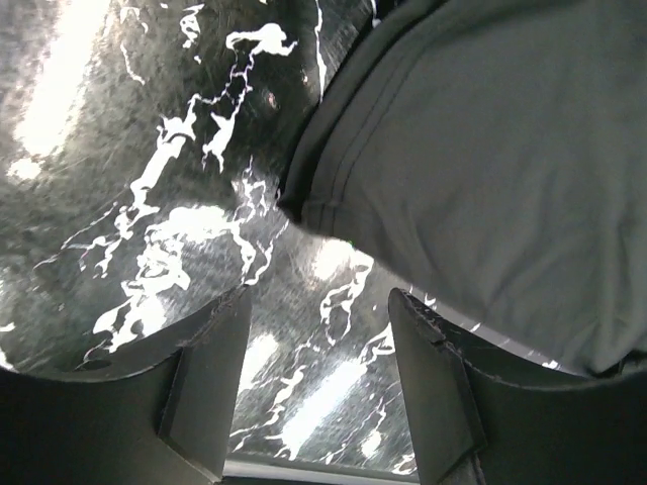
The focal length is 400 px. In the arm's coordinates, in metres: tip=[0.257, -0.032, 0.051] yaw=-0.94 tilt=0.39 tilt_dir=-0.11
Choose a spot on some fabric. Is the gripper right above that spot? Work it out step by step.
Fabric: at (472, 149)
Spot straight below the gripper: (295, 236)
Offset right in the picture ≈ 0.085 m
Offset up in the picture ≈ 0.035 m
Picture right, in the arm's axes = (cos(yaw), sin(yaw)) = (cos(-0.94), sin(-0.94)) = (0.590, -0.808)
Picture up, in the arm's axes = (-sin(yaw), cos(yaw)) = (0.808, 0.590)
Move = offset right × picture right + offset up × picture up = 0.085 × (0.590, -0.808) + 0.035 × (0.808, 0.590) = (0.078, -0.048) m
New position = tip + move = (0.257, -0.032) + (0.078, -0.048) = (0.335, -0.080) m
Length of the move = √(0.078² + (-0.048)²) = 0.092 m
Lined up (within 0.02 m)? 0.092 ≥ 0.02, so no
